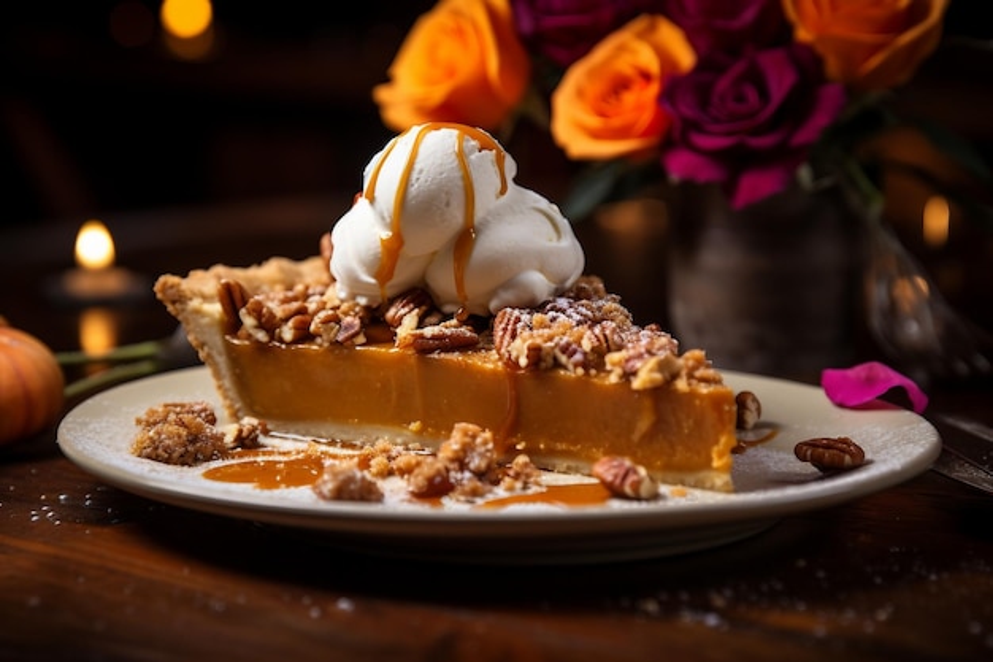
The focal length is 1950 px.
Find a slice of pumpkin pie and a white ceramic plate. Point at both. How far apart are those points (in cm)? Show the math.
Slice of pumpkin pie: pixel (456, 329), depth ≈ 51.8 cm
White ceramic plate: pixel (522, 526), depth ≈ 41.6 cm
Offset in the image plane ≈ 4.5 cm
Depth offset = 51.8 - 41.6 = 10.2 cm
Straight-line distance = √(offset in the image plane² + depth offset²) = √(4.5² + 10.2²) = 11.1 cm
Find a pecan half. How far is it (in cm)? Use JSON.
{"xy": [438, 338], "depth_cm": 51.7}
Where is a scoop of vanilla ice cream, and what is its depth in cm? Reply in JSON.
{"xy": [438, 223], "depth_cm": 51.7}
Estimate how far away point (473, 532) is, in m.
0.418
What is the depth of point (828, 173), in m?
0.621
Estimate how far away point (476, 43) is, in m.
0.628
